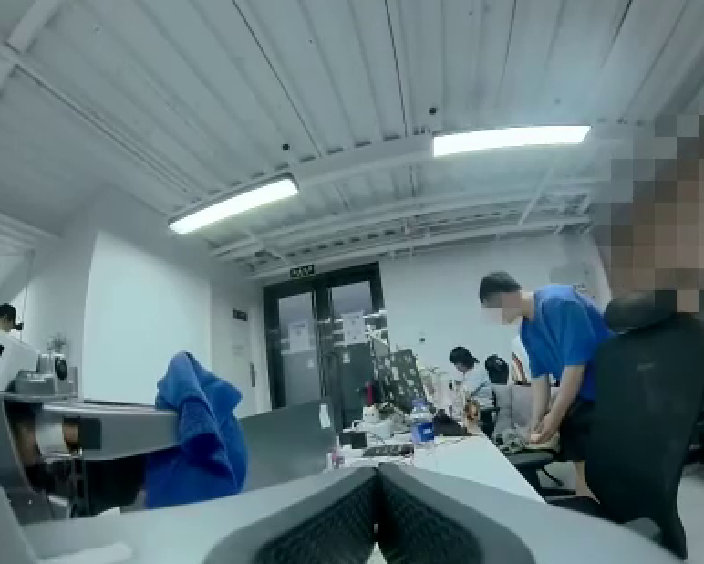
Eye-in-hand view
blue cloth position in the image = <197, 431>
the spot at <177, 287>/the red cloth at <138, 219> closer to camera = not in this picture
